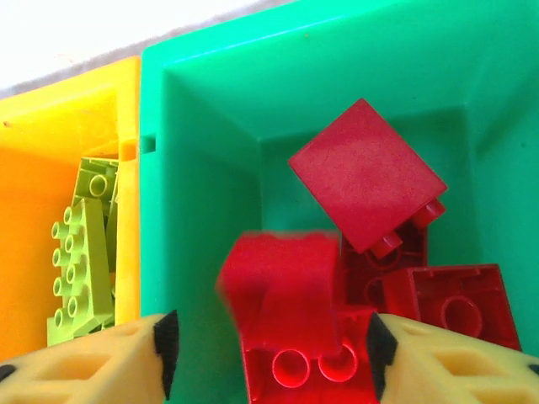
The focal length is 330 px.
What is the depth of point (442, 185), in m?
0.094
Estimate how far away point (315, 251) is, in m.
0.104
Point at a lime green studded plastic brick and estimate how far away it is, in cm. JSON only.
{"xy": [82, 284], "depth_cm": 15.8}
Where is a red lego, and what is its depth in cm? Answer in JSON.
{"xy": [367, 178], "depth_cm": 10.2}
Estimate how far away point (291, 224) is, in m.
0.168
